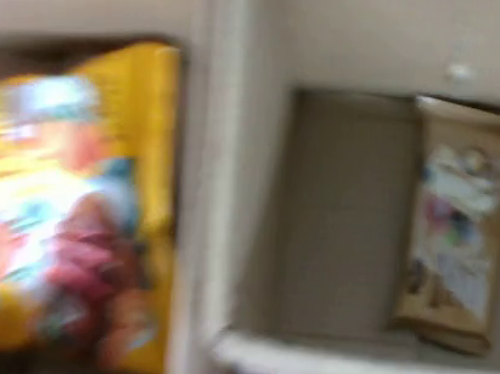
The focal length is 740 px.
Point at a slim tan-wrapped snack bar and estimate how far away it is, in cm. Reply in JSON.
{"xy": [456, 225], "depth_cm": 44.9}
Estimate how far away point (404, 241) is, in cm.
45.3
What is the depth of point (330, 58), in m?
0.433
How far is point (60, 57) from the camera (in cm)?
45.5
